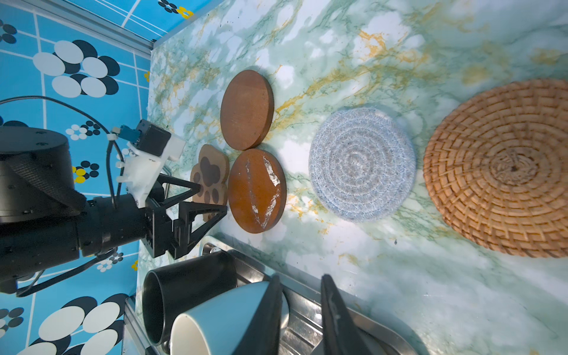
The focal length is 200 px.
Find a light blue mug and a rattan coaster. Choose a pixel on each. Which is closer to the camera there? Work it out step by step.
Light blue mug: pixel (210, 328), depth ≈ 16.7 cm
Rattan coaster: pixel (495, 158), depth ≈ 13.6 cm
Comparison: 13.6 < 16.7
Closer: rattan coaster
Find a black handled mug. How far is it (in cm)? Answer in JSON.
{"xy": [180, 285], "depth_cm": 24.6}
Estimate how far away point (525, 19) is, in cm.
13.3
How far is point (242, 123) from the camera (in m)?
0.29
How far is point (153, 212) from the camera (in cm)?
22.8
